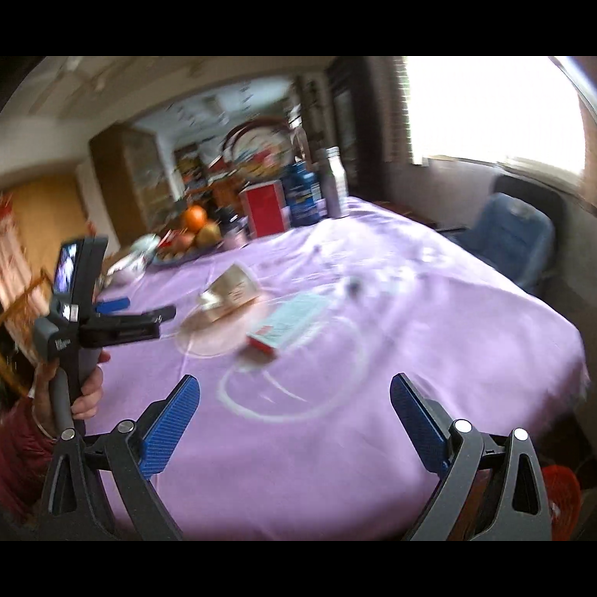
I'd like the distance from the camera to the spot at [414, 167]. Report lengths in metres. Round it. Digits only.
1.3
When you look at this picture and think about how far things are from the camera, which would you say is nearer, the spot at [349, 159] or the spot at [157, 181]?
spot at [349, 159]
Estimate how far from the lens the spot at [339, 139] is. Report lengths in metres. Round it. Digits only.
1.8
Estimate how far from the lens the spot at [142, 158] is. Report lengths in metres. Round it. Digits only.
2.0
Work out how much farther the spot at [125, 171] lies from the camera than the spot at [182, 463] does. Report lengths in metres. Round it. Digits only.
1.5
